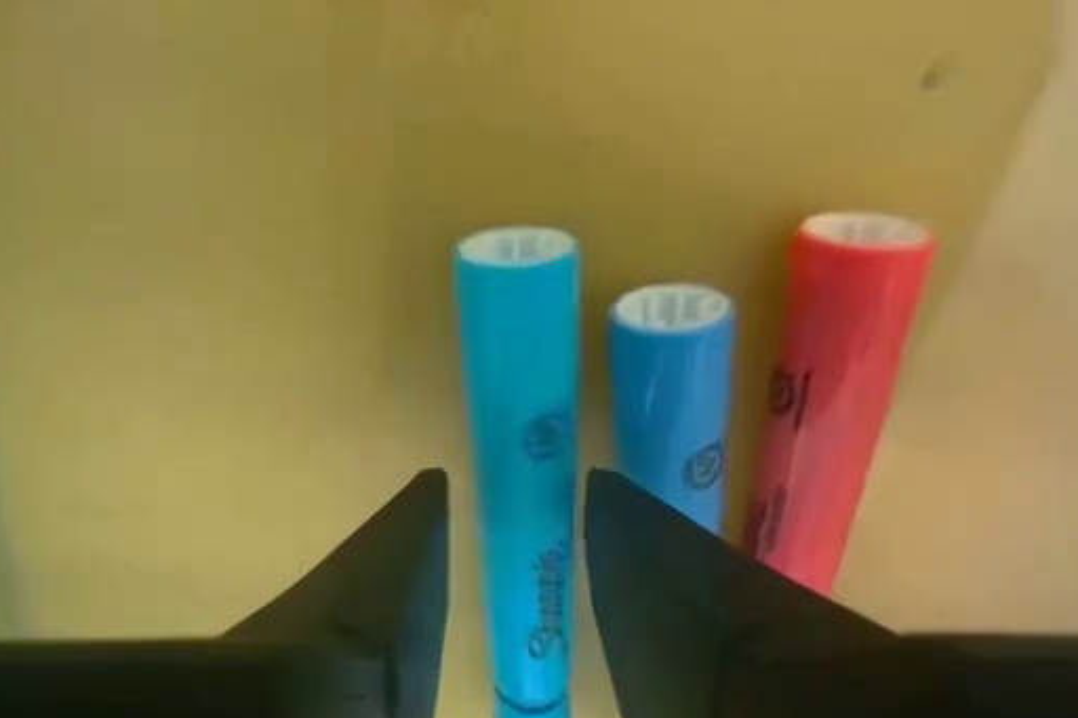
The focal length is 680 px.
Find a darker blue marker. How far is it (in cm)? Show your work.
Position in the image: (674, 401)
Endpoints: (614, 404), (729, 410)
Span in the image = sqrt((729 - 614)**2 + (410 - 404)**2) = 115 px
Real span ~ 1.7 cm
Depth = focal length * real span / span in the image = 680 * 1.7 / 115 = 10.1 cm
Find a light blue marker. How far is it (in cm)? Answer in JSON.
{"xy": [518, 495], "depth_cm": 10.7}
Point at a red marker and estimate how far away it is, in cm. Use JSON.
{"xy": [841, 390], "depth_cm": 10.2}
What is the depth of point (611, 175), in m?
0.104
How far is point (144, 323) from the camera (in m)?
0.116
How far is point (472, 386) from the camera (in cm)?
10.3
